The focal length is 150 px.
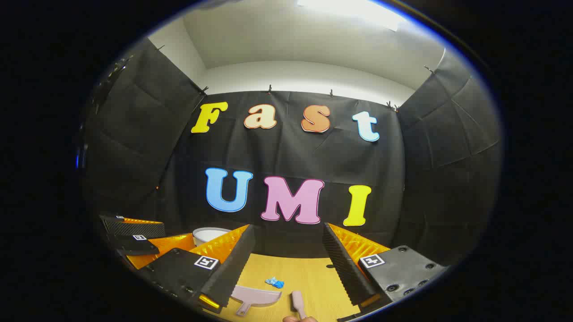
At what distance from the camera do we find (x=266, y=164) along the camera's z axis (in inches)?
35.62

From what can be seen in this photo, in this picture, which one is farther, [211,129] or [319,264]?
[211,129]

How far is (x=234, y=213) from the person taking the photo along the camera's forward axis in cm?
80.3

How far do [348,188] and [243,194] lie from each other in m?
0.66

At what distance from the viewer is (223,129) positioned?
0.99m

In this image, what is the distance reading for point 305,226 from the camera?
0.78 m

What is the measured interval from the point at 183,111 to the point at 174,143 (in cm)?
33.5

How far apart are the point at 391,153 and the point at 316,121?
0.68 metres

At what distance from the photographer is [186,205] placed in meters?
0.80

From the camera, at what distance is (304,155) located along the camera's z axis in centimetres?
92.7

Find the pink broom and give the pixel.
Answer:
[298,304]

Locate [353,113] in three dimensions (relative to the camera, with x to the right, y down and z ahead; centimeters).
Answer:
(56.3, -49.6, 106.0)

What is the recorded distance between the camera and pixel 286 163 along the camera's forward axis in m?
0.91

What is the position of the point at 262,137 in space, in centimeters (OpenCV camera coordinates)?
(-17.7, -21.8, 97.3)

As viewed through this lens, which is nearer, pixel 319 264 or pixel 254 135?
pixel 319 264

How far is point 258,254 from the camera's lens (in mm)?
727

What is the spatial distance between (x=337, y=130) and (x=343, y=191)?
1.670ft
